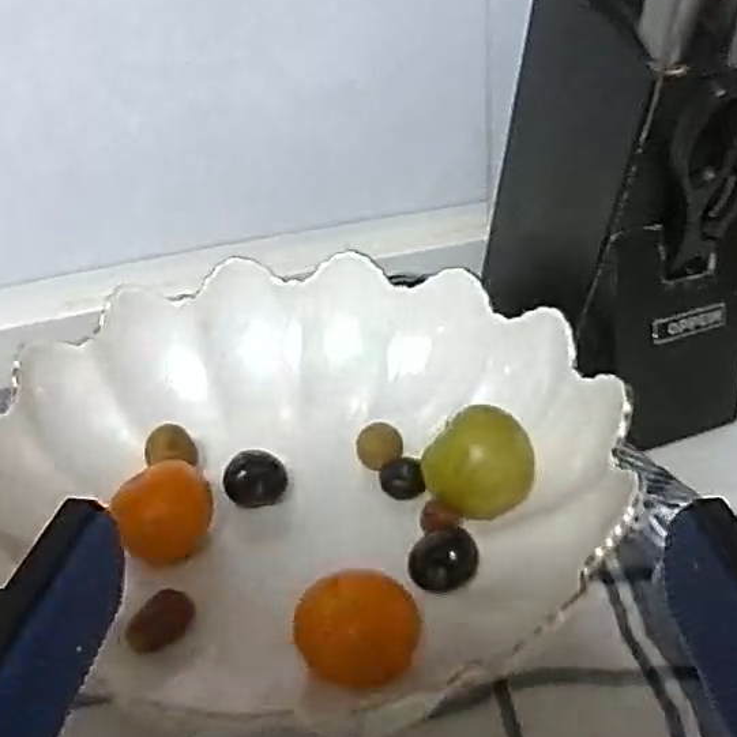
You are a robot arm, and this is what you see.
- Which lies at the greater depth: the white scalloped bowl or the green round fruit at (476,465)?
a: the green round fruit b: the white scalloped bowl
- b
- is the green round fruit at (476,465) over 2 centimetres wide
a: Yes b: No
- a
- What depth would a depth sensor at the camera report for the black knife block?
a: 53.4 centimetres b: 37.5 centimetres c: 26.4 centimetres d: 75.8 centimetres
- b
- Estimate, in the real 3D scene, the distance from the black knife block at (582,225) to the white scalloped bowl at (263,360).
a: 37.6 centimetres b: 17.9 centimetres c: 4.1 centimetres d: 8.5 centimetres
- b
